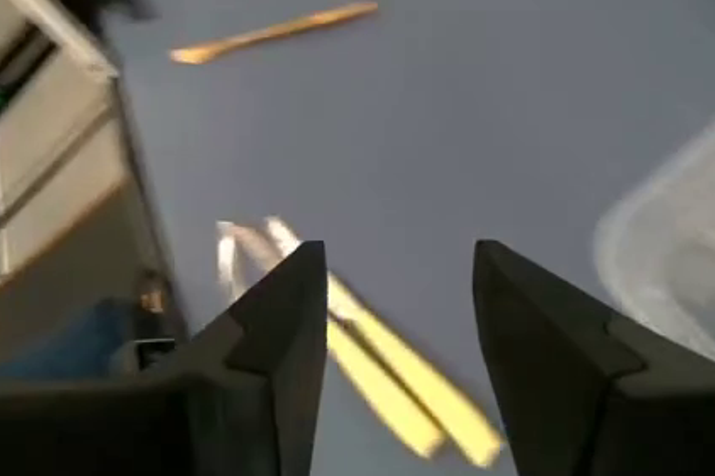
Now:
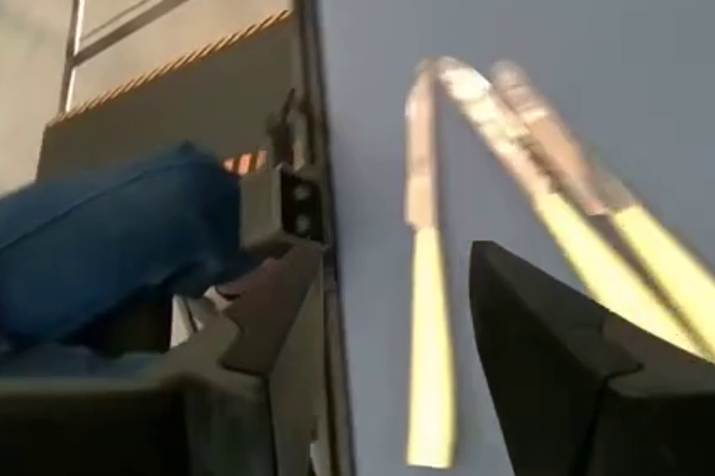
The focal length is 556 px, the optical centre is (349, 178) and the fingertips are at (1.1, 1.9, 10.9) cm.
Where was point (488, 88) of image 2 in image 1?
[263, 241]
